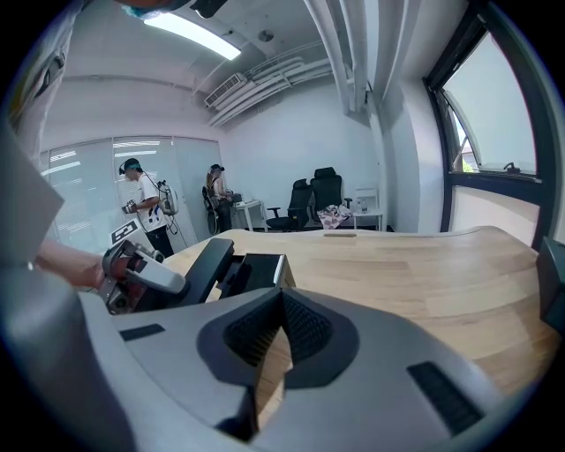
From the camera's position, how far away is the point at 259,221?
120.63 inches

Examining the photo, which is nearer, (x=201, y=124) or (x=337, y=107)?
(x=337, y=107)

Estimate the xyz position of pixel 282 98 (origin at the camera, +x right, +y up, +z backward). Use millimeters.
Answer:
(7, 2458, -2077)

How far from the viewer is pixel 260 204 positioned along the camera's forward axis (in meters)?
2.905

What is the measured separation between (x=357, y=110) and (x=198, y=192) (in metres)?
3.286

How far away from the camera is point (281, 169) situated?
2.496m

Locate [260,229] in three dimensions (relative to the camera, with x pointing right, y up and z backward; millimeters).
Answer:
(-491, -167, -3122)

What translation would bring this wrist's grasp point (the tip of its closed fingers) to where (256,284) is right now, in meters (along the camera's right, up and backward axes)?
(-0.026, -0.029, -0.060)

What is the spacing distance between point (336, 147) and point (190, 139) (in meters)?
2.873

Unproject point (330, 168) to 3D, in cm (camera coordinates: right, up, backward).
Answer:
(81.2, 91.0, -206.1)

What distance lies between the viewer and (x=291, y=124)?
2.161 meters

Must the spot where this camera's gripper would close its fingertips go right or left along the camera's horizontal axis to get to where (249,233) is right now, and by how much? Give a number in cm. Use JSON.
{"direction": "left", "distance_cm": 16.3}

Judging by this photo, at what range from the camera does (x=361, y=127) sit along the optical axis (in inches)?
66.87

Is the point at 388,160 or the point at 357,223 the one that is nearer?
the point at 388,160

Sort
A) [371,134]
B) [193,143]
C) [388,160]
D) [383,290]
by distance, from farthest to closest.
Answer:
[193,143]
[371,134]
[388,160]
[383,290]

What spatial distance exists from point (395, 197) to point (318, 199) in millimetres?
1193

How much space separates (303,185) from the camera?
7.247 feet

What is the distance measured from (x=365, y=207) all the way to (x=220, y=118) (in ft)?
11.024

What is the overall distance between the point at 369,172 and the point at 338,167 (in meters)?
0.513

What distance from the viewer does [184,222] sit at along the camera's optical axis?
2273 mm

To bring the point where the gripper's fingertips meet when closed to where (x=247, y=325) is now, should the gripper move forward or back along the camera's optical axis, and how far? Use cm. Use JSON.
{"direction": "back", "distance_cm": 3.5}

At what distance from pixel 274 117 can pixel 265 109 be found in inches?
13.38

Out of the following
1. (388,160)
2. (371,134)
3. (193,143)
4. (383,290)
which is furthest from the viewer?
(193,143)

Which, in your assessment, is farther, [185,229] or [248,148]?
[248,148]

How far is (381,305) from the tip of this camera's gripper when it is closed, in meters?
0.199

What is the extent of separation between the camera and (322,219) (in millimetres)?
1801

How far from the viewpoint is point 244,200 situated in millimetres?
2914
